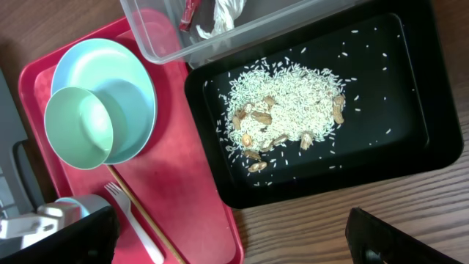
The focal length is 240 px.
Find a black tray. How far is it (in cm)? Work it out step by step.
Location: (421, 147)
Edges: (199, 132), (446, 74)
Size in the image = √((446 − 199)² + (132 − 74)²) = 254 px
Real size ≈ 27.2 cm
Distance = focal length × real size / size in the image = 240 × 27.2 / 254 = 25.7 cm
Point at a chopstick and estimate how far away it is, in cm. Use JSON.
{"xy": [111, 169], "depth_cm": 38.4}
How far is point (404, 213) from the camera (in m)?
0.297
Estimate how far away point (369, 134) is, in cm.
29.0
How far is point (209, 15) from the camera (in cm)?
29.6
